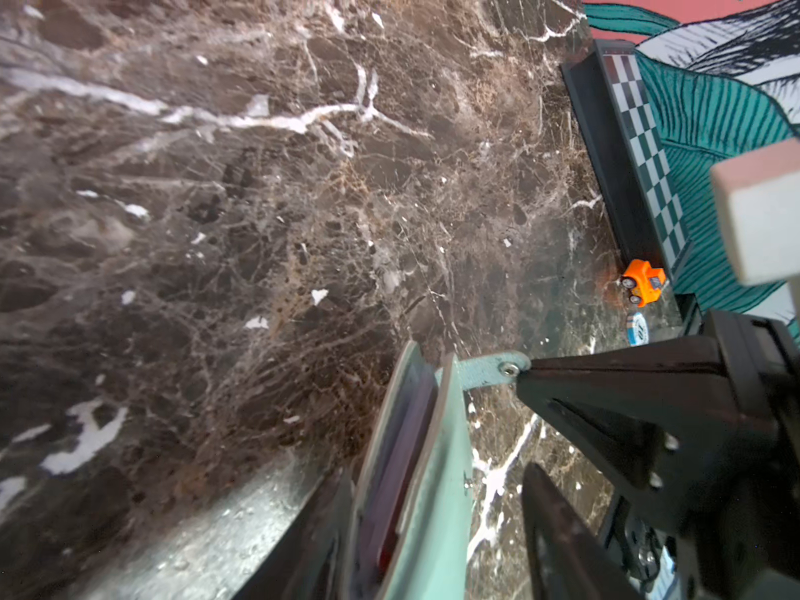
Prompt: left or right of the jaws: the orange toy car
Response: Right

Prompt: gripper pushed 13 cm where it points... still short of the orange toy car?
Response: Yes

